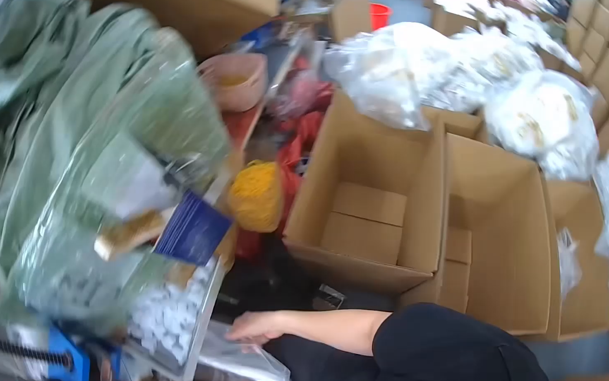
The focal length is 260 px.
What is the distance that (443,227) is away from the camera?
1.763 feet

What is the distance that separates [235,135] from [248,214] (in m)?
0.351

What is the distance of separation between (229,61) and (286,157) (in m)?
0.420

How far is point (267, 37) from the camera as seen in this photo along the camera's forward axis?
2.896ft

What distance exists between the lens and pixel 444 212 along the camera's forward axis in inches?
22.06

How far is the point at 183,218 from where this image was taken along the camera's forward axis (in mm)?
273

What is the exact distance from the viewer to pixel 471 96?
72.2 centimetres

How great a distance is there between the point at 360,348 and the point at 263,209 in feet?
0.910

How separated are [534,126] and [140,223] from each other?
103.3 centimetres

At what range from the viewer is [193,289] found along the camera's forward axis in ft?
1.360

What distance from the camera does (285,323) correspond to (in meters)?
0.422

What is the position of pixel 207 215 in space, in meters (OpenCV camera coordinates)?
(-0.126, 0.031, 0.314)

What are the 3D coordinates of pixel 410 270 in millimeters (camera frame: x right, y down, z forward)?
(229, 173, 500)

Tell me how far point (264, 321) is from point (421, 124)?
2.319 ft

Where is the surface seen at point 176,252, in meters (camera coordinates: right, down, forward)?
(-0.160, 0.074, 0.281)

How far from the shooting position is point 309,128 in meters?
1.084

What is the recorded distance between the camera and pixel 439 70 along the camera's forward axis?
2.337 feet
